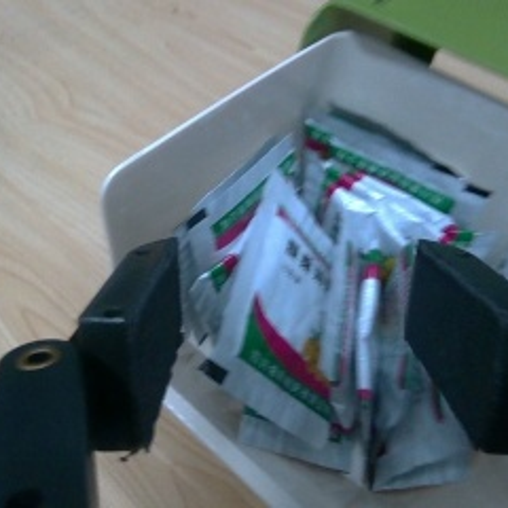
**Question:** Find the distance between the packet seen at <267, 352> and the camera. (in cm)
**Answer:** Approx. 15.0cm

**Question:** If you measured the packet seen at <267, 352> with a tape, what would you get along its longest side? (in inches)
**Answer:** Approx. 3.3in

